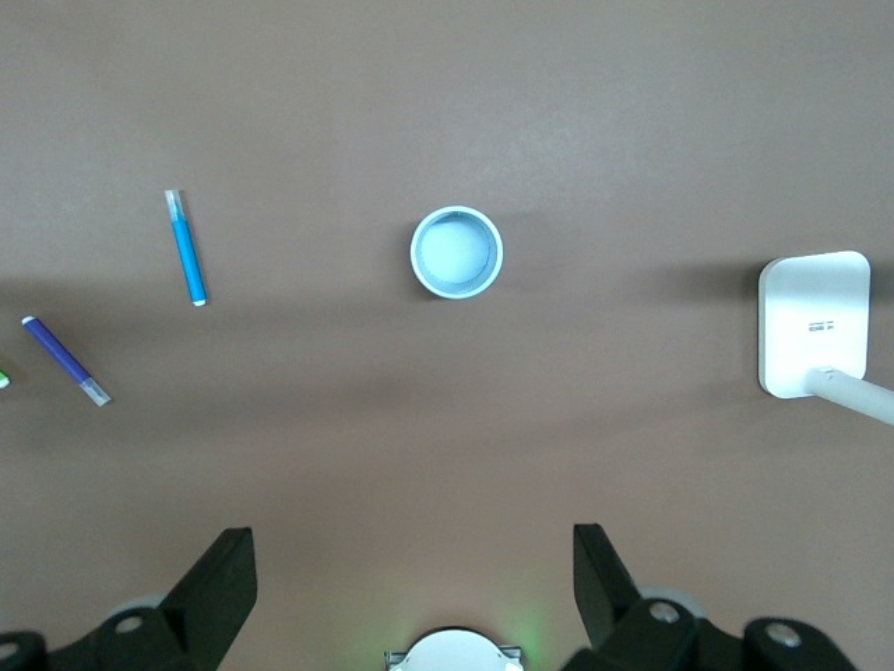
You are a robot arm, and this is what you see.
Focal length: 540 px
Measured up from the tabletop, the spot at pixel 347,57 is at 0 cm.
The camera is 63 cm above the tabletop.
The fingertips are 48 cm off the tabletop.
